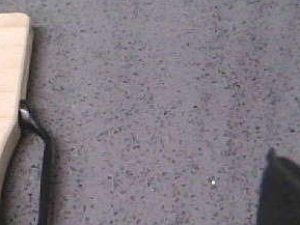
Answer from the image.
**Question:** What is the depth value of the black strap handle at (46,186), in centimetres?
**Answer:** 27.9 cm.

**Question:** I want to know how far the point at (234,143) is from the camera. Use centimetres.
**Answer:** 30.8 cm.

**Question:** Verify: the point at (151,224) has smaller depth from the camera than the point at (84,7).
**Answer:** Yep.

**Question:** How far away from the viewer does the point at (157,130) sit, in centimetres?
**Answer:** 31.5 cm.

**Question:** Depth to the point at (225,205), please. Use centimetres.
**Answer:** 28.3 cm.

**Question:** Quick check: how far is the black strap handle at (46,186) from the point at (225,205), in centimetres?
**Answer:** 9.7 cm.

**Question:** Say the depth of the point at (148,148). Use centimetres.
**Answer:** 30.7 cm.

